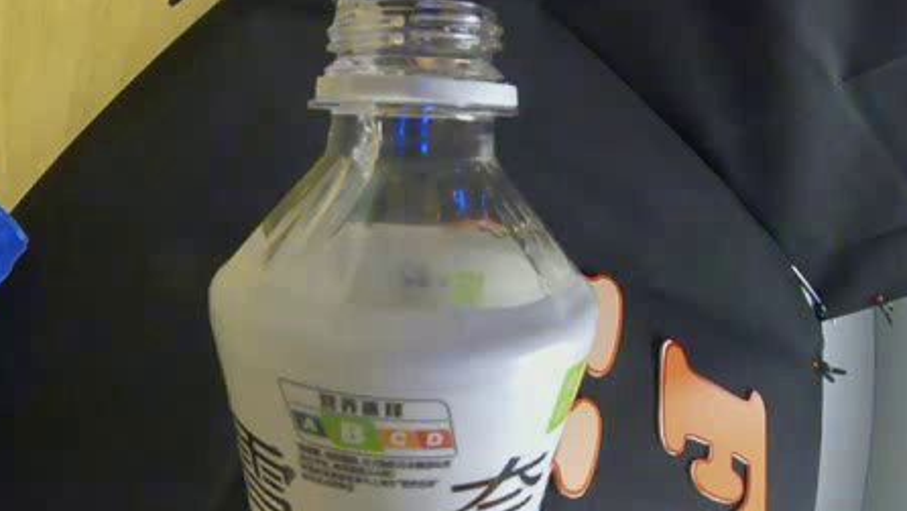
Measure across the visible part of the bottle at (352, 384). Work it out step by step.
True span ≈ 4.8 cm
Edge pixels: (219, 348), (554, 441)
Span in pixels = √((554 - 219)² + (441 - 348)²) = 348 px
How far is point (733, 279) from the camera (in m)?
0.933
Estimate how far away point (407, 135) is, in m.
0.087
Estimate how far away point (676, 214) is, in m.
0.870
